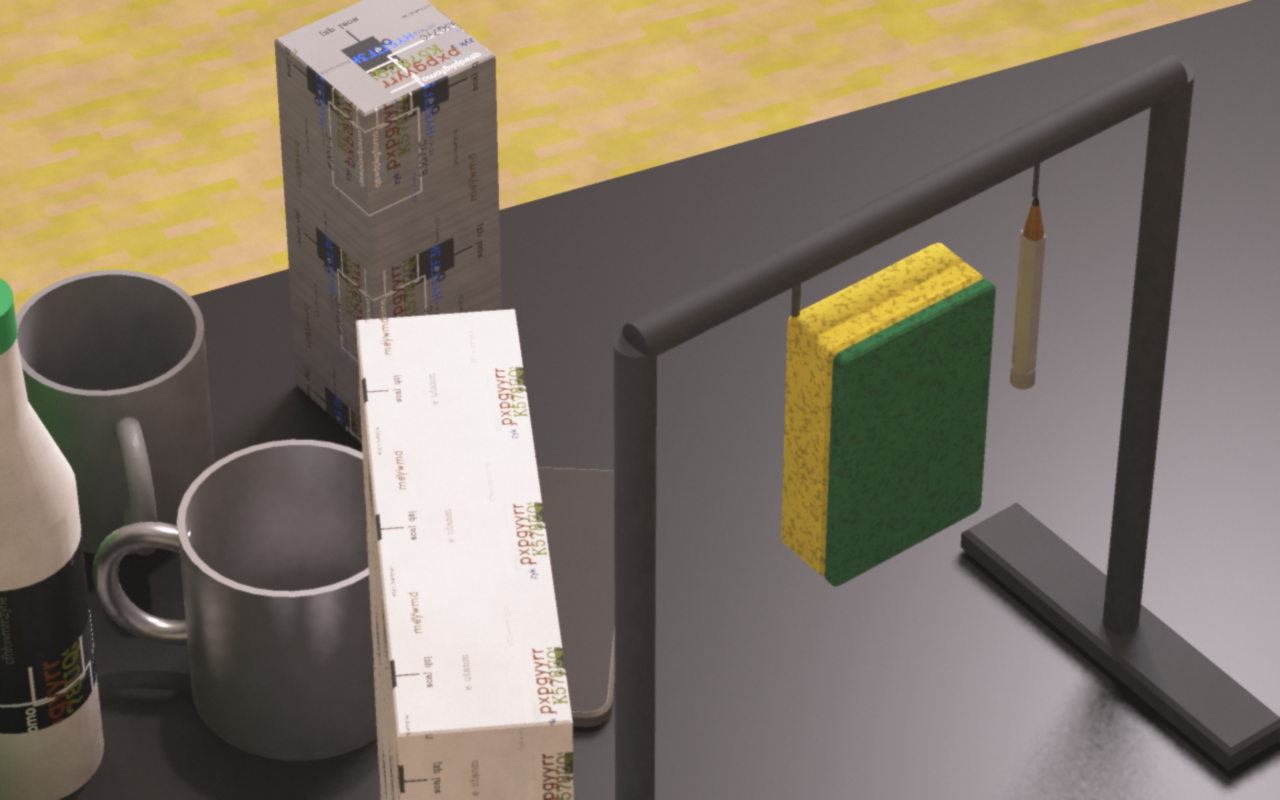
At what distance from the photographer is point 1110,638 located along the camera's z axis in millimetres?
1845

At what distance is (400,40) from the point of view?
1854 mm

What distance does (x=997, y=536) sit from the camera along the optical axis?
188.9 cm

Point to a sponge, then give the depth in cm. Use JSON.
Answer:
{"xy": [886, 413], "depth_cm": 161.8}

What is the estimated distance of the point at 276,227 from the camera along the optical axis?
338.2 centimetres

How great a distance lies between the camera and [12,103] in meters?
3.49

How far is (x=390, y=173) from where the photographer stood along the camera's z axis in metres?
1.85

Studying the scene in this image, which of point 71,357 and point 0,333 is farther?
point 71,357

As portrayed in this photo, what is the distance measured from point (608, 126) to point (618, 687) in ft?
6.03

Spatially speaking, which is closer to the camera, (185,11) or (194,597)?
(194,597)

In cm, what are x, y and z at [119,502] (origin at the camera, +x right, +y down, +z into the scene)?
(-21.1, 4.1, 187.8)

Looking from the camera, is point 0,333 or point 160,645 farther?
point 160,645

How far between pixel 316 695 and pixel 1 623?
0.433ft

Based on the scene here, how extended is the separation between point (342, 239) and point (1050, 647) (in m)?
0.33

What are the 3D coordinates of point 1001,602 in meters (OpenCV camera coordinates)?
(0.146, 0.082, 1.877)

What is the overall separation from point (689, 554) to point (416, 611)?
44.3 centimetres

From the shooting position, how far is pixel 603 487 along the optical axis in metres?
1.92

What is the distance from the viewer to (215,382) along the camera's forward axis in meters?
1.98
